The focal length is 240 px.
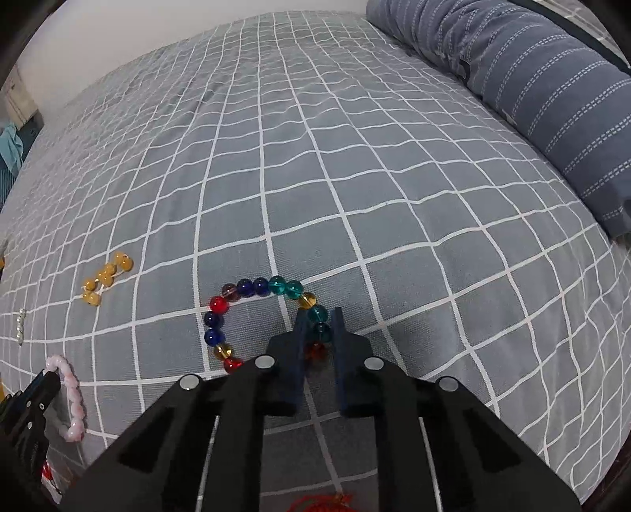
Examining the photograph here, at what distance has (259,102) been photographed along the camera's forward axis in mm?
264

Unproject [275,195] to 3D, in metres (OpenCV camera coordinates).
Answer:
(-0.033, -0.043, 0.167)

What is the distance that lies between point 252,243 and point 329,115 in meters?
0.176

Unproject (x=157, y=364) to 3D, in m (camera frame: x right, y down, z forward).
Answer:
(-0.095, 0.062, 0.106)

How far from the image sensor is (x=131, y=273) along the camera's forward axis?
135mm

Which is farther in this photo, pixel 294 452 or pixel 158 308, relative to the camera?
pixel 158 308

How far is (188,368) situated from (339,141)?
0.693 ft

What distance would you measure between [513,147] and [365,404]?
1.071 ft

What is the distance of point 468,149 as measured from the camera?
0.201 m

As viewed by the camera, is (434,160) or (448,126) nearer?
(434,160)

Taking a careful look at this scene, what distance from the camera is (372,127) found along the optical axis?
21.9 cm

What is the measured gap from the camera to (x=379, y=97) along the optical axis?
0.264 m

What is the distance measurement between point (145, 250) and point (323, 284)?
134mm

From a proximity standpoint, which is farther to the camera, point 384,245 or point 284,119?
point 284,119

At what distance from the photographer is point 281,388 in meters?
0.069

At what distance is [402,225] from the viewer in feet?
0.497

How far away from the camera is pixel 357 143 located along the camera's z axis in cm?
20.2
